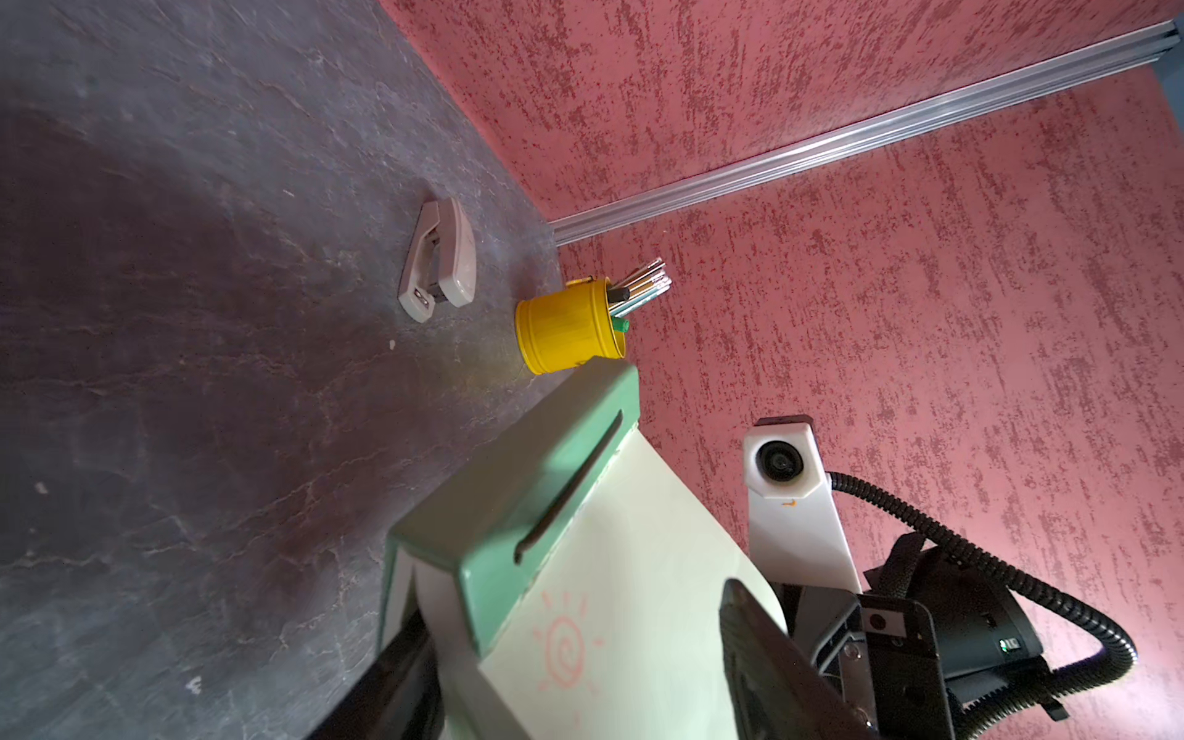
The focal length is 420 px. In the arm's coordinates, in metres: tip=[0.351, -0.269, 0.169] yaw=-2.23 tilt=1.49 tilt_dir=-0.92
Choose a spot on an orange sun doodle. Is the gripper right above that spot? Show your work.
Orange sun doodle: at (564, 654)
Going straight down, the gripper lands at: (579, 603)
Gap right in the picture: about -0.003 m
Gap up in the picture: about -0.010 m
Picture right, in the arm's axes = (cos(yaw), sin(yaw)) = (cos(-2.23), sin(-2.23)) = (-0.612, -0.790)
Picture up, in the arm's axes = (-sin(yaw), cos(yaw)) = (0.790, -0.612)
Move = gap right * picture right + gap up * picture up = -0.003 * (-0.612, -0.790) + (-0.010) * (0.790, -0.612) = (-0.006, 0.008) m
Goal = tip + move = (0.351, -0.269) + (-0.006, 0.008) = (0.345, -0.261) m
Distance to move = sqrt((-0.006)^2 + 0.008^2) = 0.010 m
Lined up (within 0.02 m)? 0.010 < 0.02, so yes
